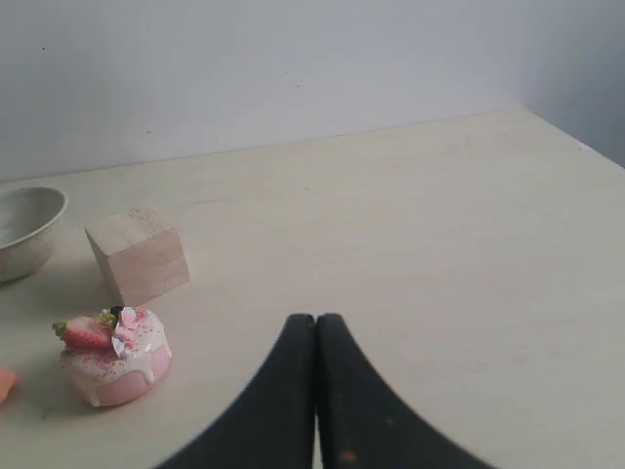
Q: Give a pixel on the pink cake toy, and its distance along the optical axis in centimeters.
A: (112, 357), 31.1 centimetres
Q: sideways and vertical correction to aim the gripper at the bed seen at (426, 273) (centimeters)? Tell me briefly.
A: I don't see any bed in this image.
